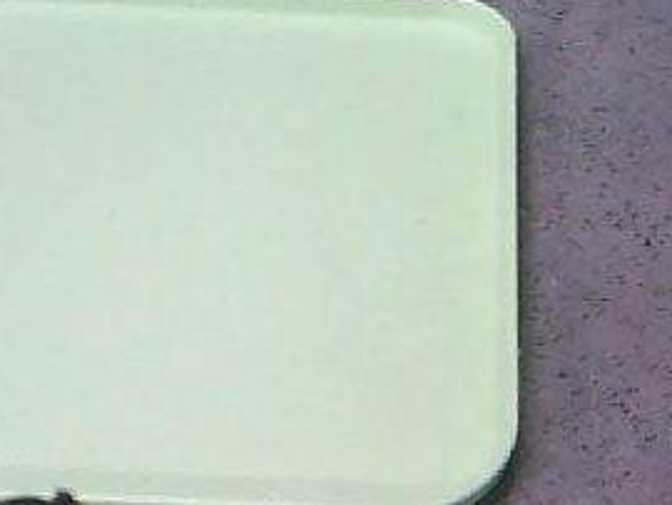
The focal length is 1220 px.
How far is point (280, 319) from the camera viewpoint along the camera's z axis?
1.263 ft

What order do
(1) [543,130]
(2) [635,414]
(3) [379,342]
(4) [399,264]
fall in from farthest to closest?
1. (1) [543,130]
2. (4) [399,264]
3. (3) [379,342]
4. (2) [635,414]

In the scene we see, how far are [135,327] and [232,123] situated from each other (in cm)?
10.7

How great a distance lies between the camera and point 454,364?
1.207 feet

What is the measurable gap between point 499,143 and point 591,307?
8.6 cm

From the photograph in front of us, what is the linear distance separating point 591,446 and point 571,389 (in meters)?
0.02

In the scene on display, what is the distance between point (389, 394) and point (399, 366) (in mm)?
11

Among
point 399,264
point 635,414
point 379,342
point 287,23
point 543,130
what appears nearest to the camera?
point 635,414

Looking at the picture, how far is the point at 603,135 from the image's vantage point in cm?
45.2

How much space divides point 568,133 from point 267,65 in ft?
0.40

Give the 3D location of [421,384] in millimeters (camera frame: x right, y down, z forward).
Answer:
(26, 39, 363)

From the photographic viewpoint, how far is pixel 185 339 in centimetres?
38.0

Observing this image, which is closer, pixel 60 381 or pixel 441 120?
pixel 60 381

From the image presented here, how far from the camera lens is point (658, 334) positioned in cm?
37.6

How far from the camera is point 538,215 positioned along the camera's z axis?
420 millimetres

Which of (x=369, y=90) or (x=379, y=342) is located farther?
(x=369, y=90)

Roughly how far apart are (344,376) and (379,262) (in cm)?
5.1

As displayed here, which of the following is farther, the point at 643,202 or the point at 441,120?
the point at 441,120

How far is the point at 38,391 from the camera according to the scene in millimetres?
368

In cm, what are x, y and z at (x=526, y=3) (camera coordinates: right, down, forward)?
(8.2, -10.8, 52.4)

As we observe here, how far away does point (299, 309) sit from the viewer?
0.39 m

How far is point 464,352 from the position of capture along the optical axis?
1.218 feet

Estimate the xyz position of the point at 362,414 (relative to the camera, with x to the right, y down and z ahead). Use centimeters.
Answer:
(0.8, 4.7, 35.5)
